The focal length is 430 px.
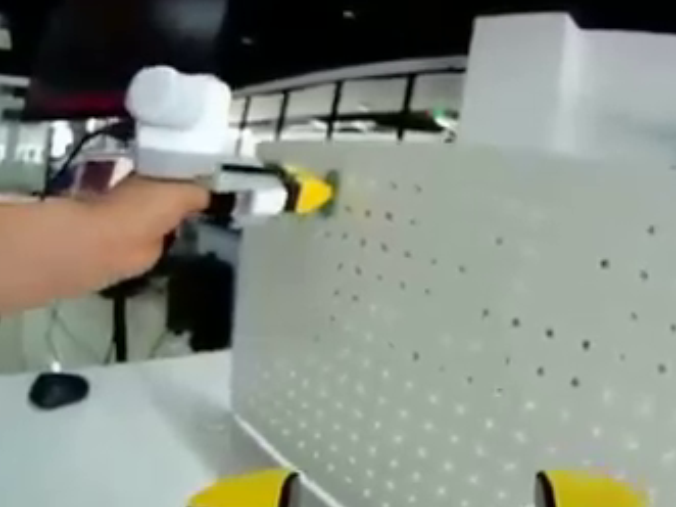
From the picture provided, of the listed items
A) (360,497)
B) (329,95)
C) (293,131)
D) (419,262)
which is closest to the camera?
(419,262)

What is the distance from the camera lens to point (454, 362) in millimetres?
303

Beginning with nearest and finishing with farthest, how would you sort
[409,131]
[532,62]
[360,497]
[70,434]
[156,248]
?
[156,248], [360,497], [70,434], [532,62], [409,131]

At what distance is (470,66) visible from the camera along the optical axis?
277.8 cm

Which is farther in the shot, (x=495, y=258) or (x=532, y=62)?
(x=532, y=62)

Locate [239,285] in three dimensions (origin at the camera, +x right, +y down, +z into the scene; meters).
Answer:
(-0.126, 0.039, 0.543)

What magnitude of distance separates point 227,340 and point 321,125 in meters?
2.92

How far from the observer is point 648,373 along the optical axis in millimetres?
197

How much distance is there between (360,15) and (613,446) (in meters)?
3.79

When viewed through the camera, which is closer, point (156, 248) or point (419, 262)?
point (156, 248)

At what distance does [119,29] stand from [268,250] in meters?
0.66

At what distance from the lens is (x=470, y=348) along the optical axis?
0.29 meters

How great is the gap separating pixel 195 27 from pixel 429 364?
0.72 metres

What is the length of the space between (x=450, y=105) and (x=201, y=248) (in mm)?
2487

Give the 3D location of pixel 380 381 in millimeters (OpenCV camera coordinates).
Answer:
(35, 109, 359)

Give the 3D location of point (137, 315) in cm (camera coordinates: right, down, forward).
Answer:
(-161.1, 46.7, 317.5)

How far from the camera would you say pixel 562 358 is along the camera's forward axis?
240 millimetres

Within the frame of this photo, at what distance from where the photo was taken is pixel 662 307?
0.635ft

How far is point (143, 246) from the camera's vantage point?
28.1cm

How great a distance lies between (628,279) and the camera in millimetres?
211

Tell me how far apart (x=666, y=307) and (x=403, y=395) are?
0.22 metres

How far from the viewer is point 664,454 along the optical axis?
0.18 meters

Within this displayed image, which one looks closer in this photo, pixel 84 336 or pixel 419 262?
pixel 419 262
